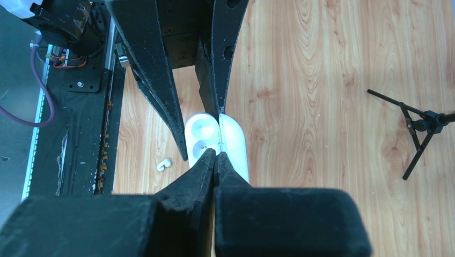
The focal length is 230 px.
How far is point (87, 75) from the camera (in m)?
0.450
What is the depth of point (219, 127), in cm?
15.5
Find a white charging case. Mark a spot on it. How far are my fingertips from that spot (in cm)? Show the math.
Where the fingertips would meet: pixel (215, 155), depth ≈ 14.9 cm
White charging case: pixel (207, 135), depth ≈ 15.4 cm
Ahead = object depth − fingertip depth = 15.4 − 14.9 = 0.5 cm
Right of the fingertips ≈ -0.6 cm
Down from the fingertips ≈ -1.3 cm
Distance = √(ahead² + right² + down²) = √(0.5² + (-0.6)² + (-1.3)²) = 1.5 cm
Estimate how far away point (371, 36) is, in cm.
49.6
